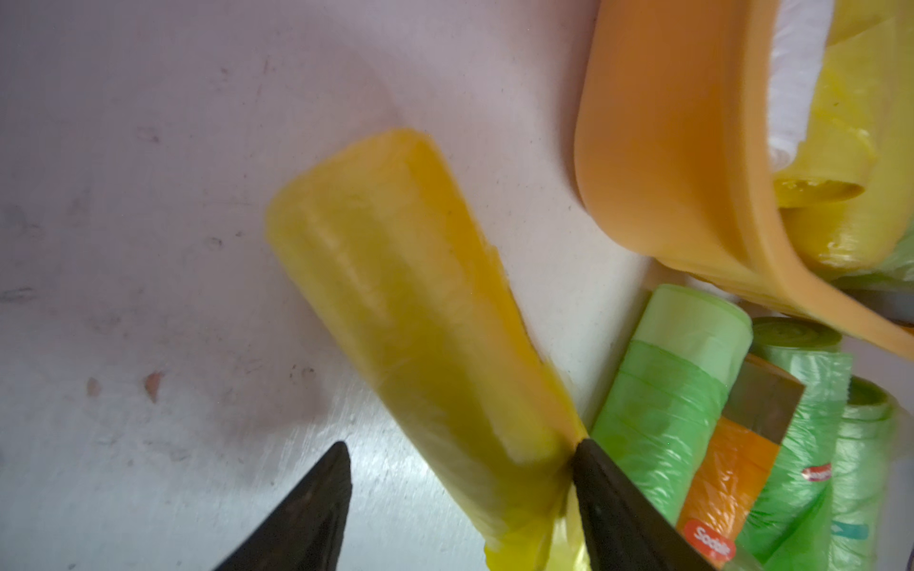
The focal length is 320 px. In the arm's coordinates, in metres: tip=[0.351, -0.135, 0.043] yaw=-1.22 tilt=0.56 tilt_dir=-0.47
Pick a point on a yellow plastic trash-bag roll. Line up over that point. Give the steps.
Yellow plastic trash-bag roll: at (442, 379)
Spot straight below the gripper: (426, 413)
Offset right in the image ≈ -0.007 m, after correcting for the viewing angle (in raw pixels, the point is right of the landing spot)
Offset up in the image ≈ 0.027 m
Image right, in the arm's axes = (cos(yaw), sin(yaw)) = (cos(-1.22), sin(-1.22)) = (0.344, -0.939)
Image up, in the arm's axes = (-sin(yaw), cos(yaw)) = (0.939, 0.344)
Move = offset right * image right + offset up * image up = -0.007 * (0.344, -0.939) + 0.027 * (0.939, 0.344) = (0.023, 0.016) m
Target = tip + move = (0.351, -0.135) + (0.023, 0.016) = (0.374, -0.119) m
Distance to move = sqrt(0.023^2 + 0.016^2) = 0.028 m
Lined up before moving (within 0.02 m)? 0.028 >= 0.02, so no
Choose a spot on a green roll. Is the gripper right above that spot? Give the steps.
Green roll: at (690, 343)
Spot straight below the gripper: (426, 413)
Offset right in the image ≈ 0.106 m
Offset up in the image ≈ 0.021 m
Image right, in the arm's axes = (cos(yaw), sin(yaw)) = (cos(-1.22), sin(-1.22)) = (0.344, -0.939)
Image up, in the arm's axes = (-sin(yaw), cos(yaw)) = (0.939, 0.344)
Move = offset right * image right + offset up * image up = 0.106 * (0.344, -0.939) + 0.021 * (0.939, 0.344) = (0.056, -0.092) m
Target = tip + move = (0.351, -0.135) + (0.056, -0.092) = (0.407, -0.227) m
Distance to move = sqrt(0.056^2 + (-0.092)^2) = 0.108 m
Lined up (within 0.02 m)? 0.108 >= 0.02, so no
